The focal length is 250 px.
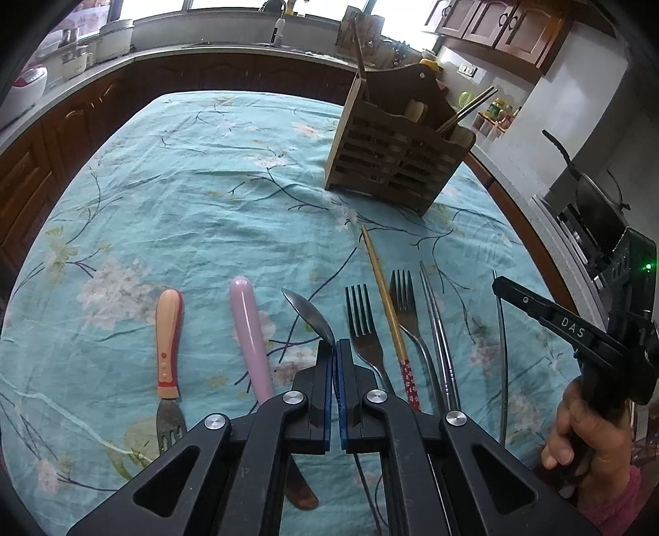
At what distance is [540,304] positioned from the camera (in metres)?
0.14

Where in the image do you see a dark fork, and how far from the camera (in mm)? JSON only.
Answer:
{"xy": [363, 322], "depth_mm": 203}

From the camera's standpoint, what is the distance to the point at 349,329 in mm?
197

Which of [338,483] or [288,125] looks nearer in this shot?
[338,483]

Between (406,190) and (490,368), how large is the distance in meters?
0.23

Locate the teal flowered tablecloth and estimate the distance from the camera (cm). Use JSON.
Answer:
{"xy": [185, 206], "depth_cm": 21.1}

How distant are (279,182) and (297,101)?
345mm

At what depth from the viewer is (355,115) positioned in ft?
0.71

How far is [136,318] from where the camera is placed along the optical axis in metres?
0.14

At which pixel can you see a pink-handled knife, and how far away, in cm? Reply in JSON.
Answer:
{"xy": [249, 334], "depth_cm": 16.4}

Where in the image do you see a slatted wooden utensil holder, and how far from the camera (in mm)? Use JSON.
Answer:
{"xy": [396, 165], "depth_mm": 266}

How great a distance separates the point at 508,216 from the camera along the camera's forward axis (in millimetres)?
526

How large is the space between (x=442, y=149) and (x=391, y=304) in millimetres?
189

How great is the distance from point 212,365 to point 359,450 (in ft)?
0.40

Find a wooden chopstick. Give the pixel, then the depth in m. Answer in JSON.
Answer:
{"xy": [389, 313], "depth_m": 0.211}

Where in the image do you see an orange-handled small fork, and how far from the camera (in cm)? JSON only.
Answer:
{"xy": [168, 342], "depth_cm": 13.6}

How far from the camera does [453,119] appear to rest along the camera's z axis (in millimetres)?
254

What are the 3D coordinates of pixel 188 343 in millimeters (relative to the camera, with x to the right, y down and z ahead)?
(-99, 42, 150)

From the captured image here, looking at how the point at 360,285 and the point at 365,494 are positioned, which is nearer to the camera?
the point at 365,494

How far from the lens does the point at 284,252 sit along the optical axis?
8.60 inches

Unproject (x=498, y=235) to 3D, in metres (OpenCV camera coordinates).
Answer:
(0.304, -0.086, 0.390)

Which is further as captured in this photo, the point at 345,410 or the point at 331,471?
the point at 331,471

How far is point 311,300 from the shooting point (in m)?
0.20
